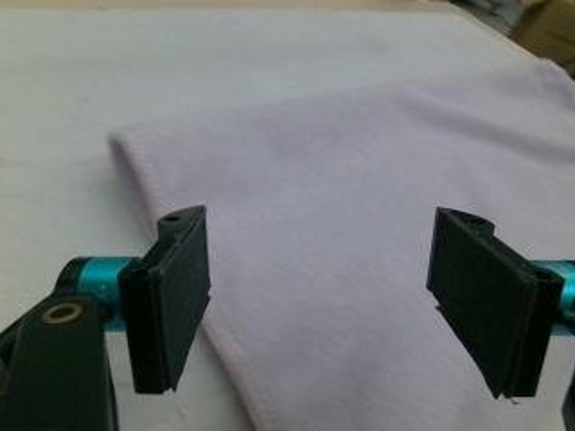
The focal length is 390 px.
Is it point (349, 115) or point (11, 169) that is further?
point (349, 115)

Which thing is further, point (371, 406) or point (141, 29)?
point (141, 29)

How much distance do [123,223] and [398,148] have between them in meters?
0.158

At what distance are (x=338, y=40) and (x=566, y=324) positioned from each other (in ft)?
0.940

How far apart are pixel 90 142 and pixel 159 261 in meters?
0.122

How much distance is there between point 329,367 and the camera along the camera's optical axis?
0.131m

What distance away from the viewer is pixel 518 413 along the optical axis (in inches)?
5.47

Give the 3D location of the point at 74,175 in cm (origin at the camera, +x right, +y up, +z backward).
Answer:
(-8.5, 1.6, -15.4)

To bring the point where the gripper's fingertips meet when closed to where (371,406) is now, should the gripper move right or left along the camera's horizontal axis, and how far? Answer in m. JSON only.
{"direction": "right", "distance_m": 0.019}

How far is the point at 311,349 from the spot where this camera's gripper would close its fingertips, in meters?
0.044

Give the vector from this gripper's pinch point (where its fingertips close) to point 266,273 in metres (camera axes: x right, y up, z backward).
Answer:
(-0.016, -0.015, -0.035)

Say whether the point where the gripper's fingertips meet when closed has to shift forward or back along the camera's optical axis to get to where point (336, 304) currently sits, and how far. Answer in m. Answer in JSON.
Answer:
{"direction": "forward", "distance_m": 0.035}

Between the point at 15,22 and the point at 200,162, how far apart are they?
0.476ft

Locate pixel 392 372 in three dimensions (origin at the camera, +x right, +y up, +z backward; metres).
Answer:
(0.037, -0.055, -0.136)

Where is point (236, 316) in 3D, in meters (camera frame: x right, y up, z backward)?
(-0.018, -0.035, -0.134)

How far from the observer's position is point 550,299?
68mm

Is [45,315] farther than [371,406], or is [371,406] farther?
[371,406]

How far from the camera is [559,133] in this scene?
307 millimetres

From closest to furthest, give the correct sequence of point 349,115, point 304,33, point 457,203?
point 457,203
point 349,115
point 304,33

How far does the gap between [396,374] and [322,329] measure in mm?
30

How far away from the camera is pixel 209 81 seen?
0.733 ft

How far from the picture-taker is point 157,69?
8.57 inches

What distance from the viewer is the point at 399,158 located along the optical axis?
223 mm

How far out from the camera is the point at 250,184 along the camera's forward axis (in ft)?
0.584

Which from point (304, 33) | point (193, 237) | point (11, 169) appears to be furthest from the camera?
point (304, 33)

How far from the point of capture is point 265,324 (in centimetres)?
13.5

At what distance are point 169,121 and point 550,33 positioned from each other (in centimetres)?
278.5
